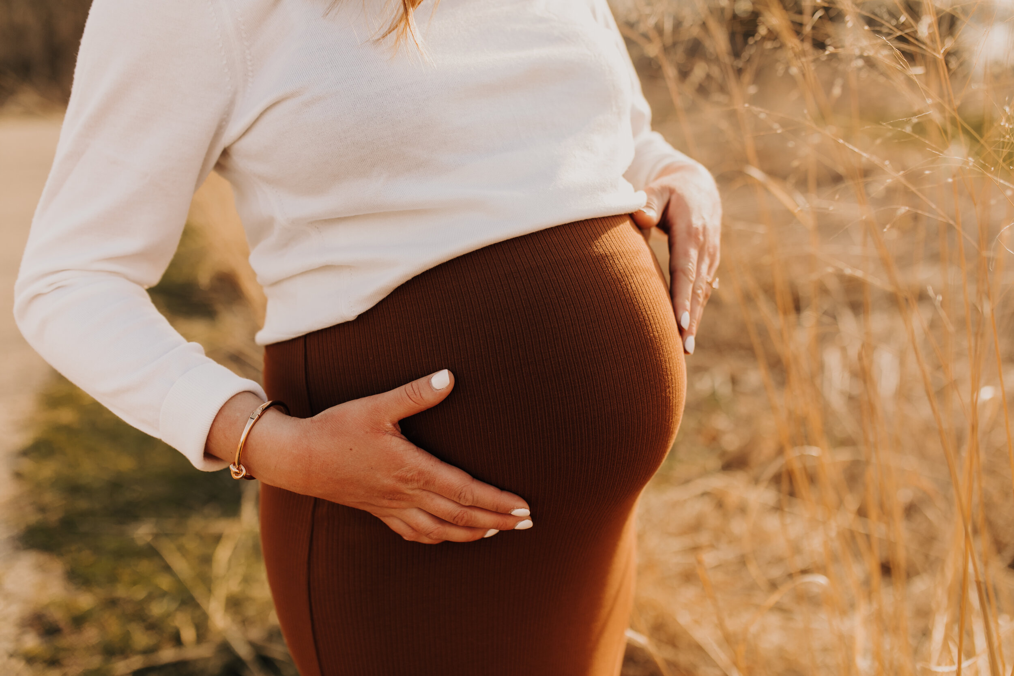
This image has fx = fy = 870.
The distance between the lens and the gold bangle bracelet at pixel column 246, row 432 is 0.569 metres.
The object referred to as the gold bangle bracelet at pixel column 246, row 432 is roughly 0.058 metres long.
